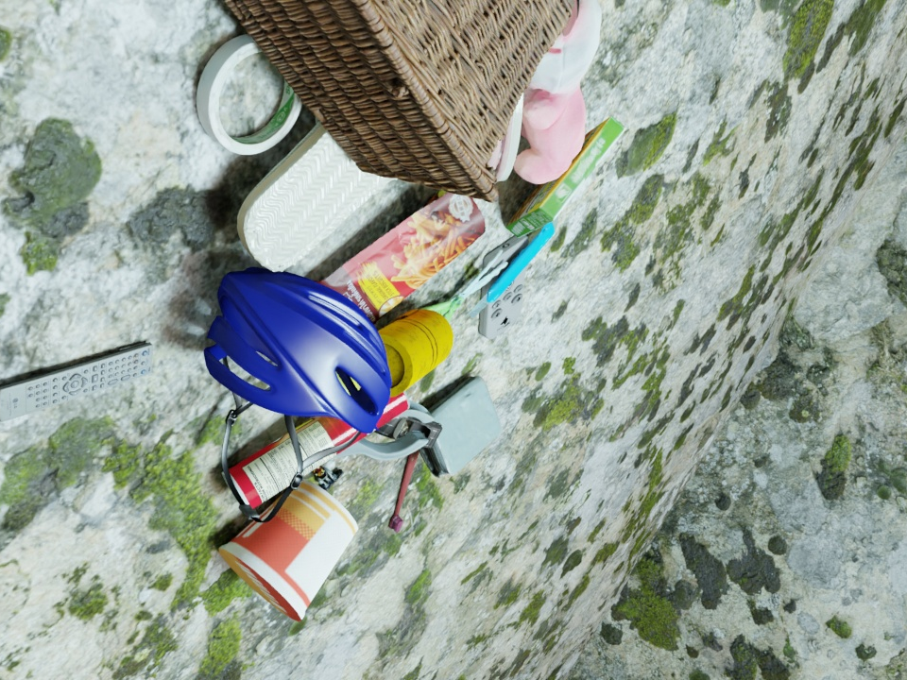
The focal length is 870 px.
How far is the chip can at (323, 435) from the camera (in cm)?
95.6
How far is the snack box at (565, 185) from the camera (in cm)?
101.8
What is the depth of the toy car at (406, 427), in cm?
111.6
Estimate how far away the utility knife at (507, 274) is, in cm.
111.1
